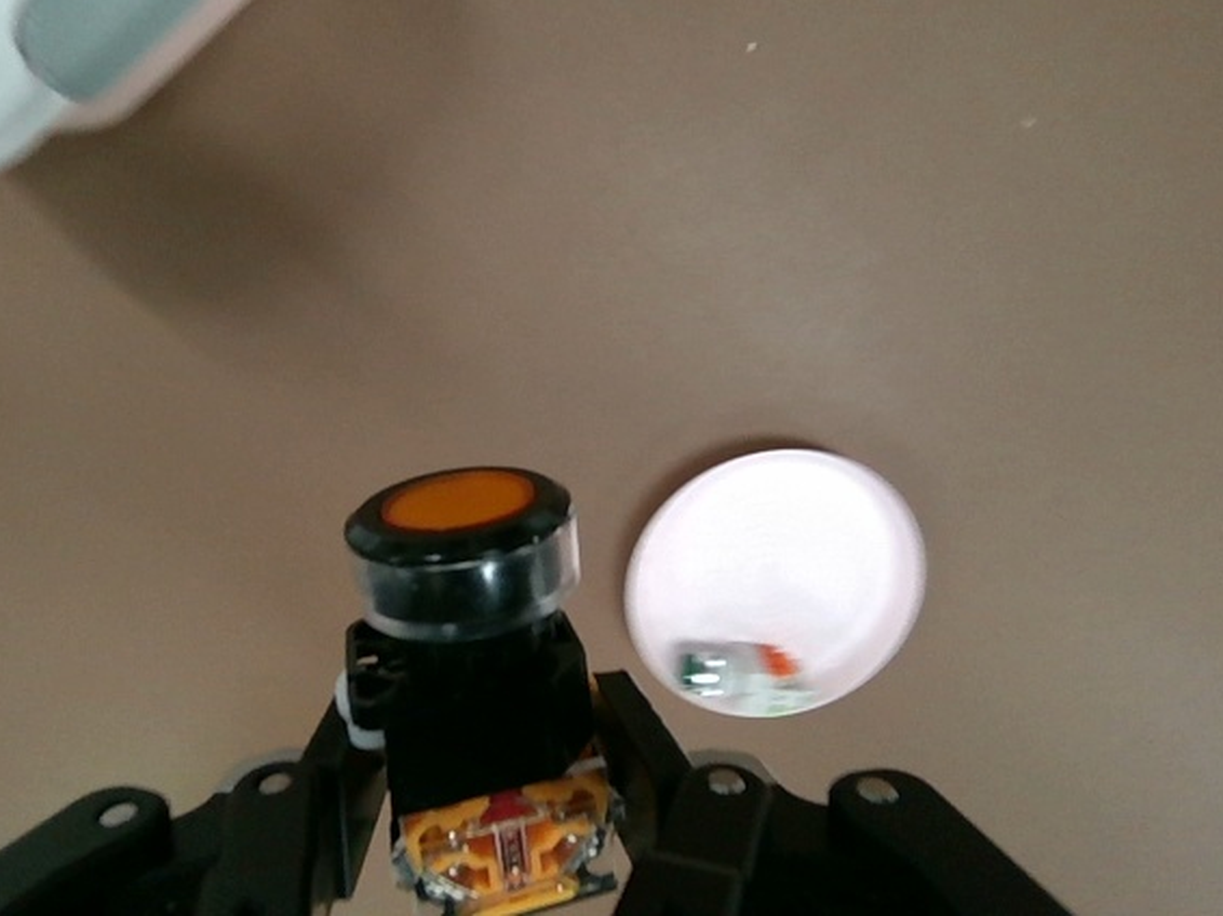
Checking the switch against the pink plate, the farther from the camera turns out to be the pink plate.
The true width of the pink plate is 7.6 inches.
